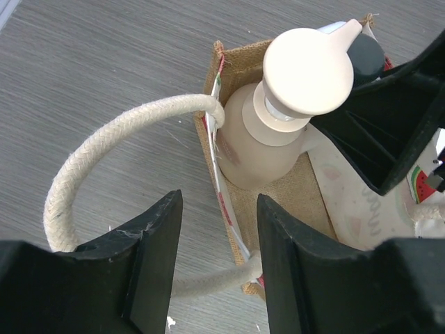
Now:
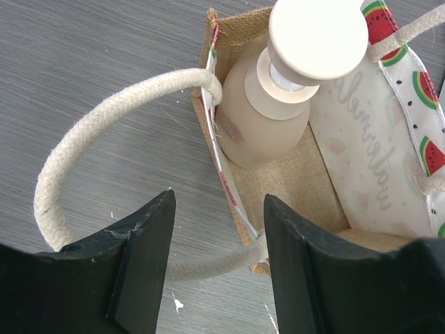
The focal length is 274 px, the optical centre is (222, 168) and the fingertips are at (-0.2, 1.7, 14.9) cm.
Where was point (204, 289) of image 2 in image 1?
[197, 307]
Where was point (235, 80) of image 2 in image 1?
[234, 106]
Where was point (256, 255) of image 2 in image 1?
[249, 274]
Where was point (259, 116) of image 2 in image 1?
[255, 141]
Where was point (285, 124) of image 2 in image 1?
[278, 150]
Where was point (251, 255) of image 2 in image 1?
[245, 274]
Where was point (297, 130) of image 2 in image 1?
[290, 156]
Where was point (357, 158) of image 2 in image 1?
[351, 184]
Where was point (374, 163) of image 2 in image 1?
[367, 190]
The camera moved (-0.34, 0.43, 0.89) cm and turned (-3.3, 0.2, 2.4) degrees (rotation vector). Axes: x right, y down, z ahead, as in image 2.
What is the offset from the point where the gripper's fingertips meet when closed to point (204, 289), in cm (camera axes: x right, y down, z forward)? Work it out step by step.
Match in image 1: (197, 307)
Lens distortion: small
Corrected for the turn = (197, 307) rotated by (3.3, -0.2, -2.4) degrees = (202, 289)
Disparity in x = 202 - 204 = -2 px, too small to triangulate
Depth ≈ 30.0 cm
Right of the camera ≈ -2.0 cm
Down from the camera ≈ 13.4 cm
Offset = (right, down, depth) - fingertips = (-2.0, 13.4, 30.0) - (-0.2, 1.7, 14.9) = (-1.8, 11.7, 15.1) cm
Between the fingers? no
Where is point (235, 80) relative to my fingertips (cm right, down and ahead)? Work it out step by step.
Match in image 1: (234, 106)
Lens distortion: small
Corrected for the turn = (234, 106) rotated by (3.3, -0.2, -2.4) degrees = (230, 89)
Disparity in y = 89 - 80 = 9 px, too small to triangulate
Depth ≈ 20.3 cm
Right of the camera = (x - centre x) · depth / focal length = (235 - 222) · 20.3 / 274 = 1.0 cm
Down from the camera = (y - centre y) · depth / focal length = (80 - 168) · 20.3 / 274 = -6.5 cm
Offset = (right, down, depth) - fingertips = (1.0, -6.5, 20.3) - (-0.2, 1.7, 14.9) = (1.2, -8.2, 5.4) cm
Between the fingers? no
